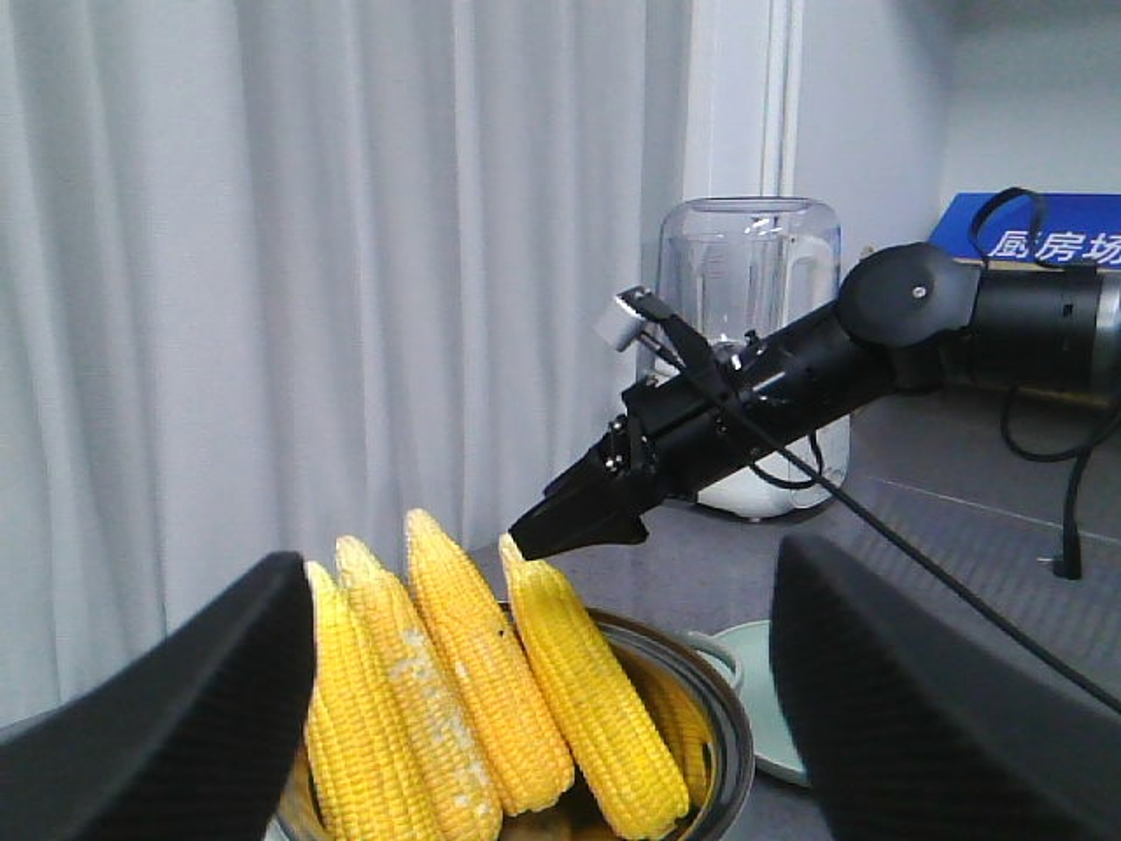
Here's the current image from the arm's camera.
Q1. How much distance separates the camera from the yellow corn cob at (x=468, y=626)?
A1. about 0.499 meters

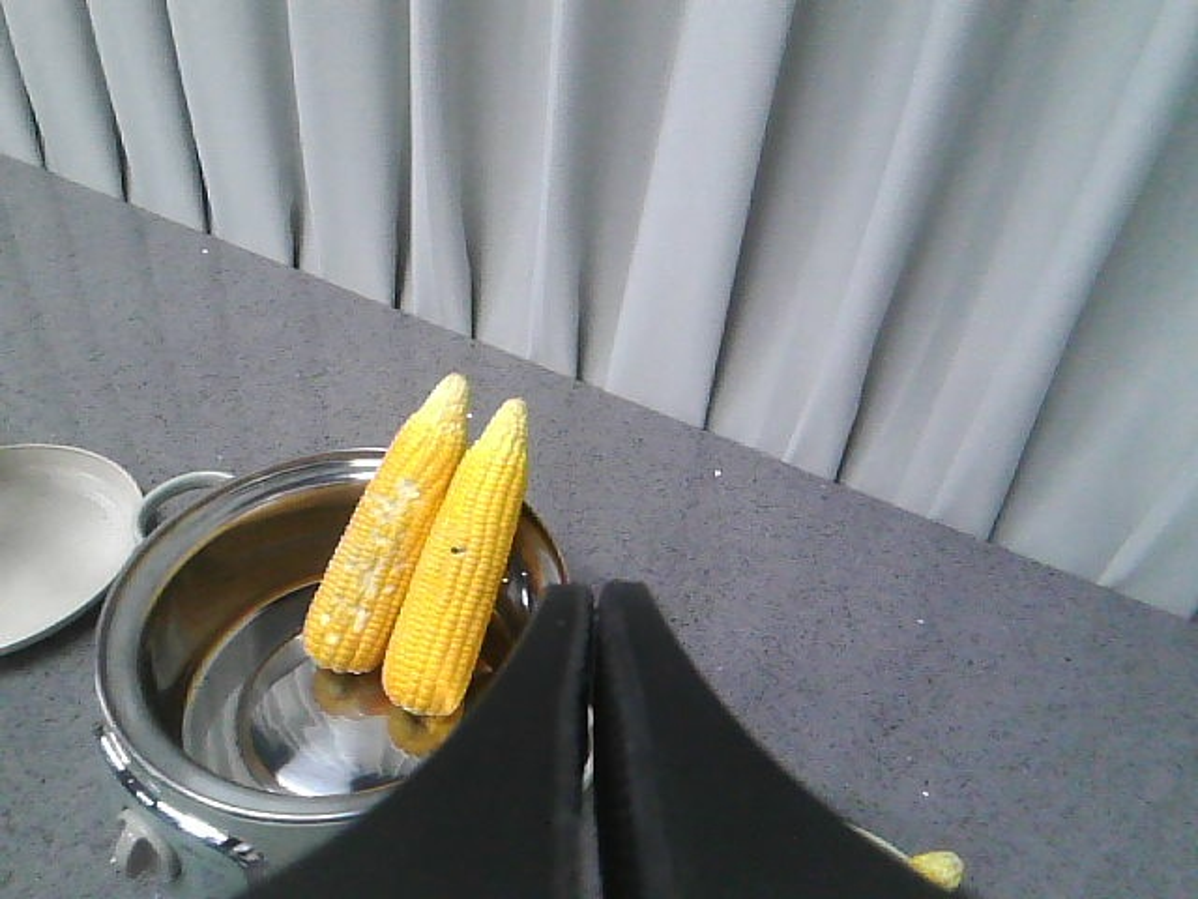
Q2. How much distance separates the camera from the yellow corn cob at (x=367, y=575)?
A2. about 0.519 meters

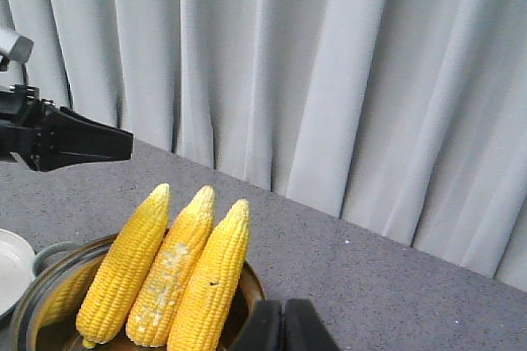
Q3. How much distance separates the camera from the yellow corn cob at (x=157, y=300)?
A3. about 0.516 meters

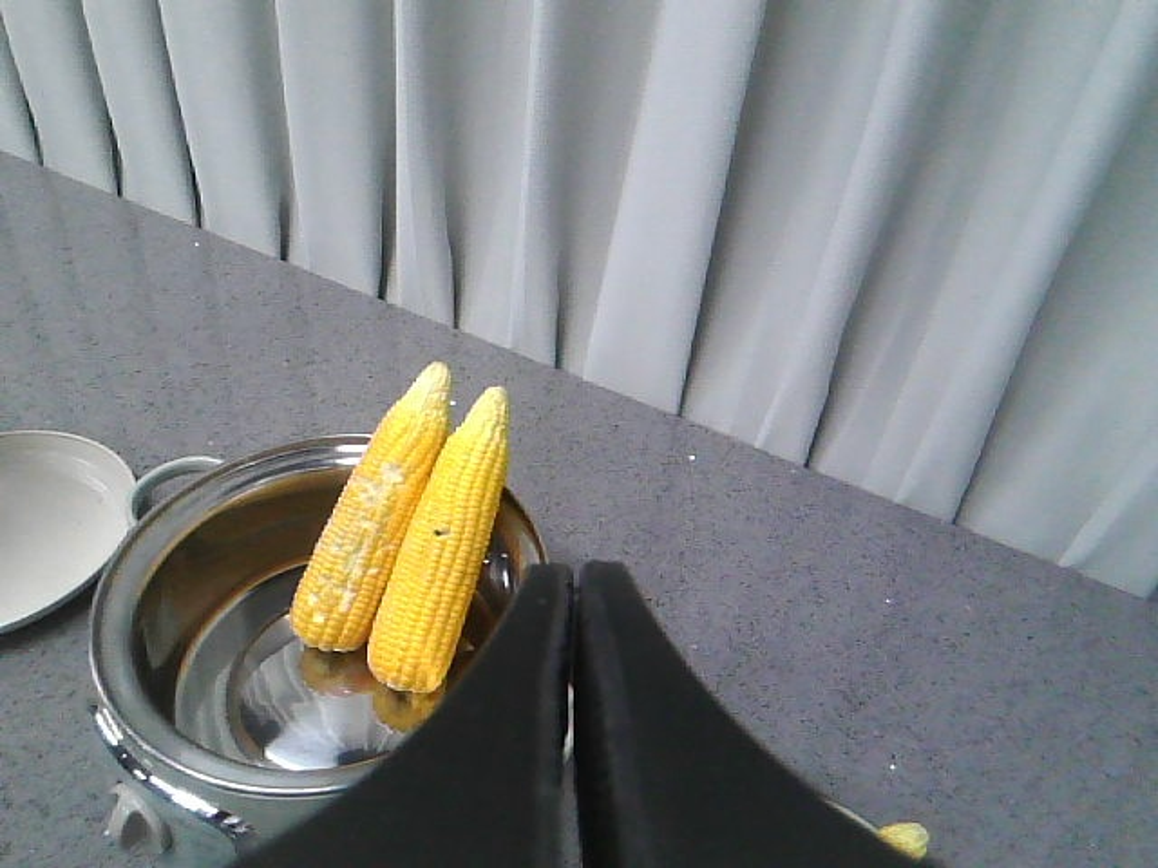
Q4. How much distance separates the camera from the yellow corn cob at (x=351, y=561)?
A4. about 0.518 meters

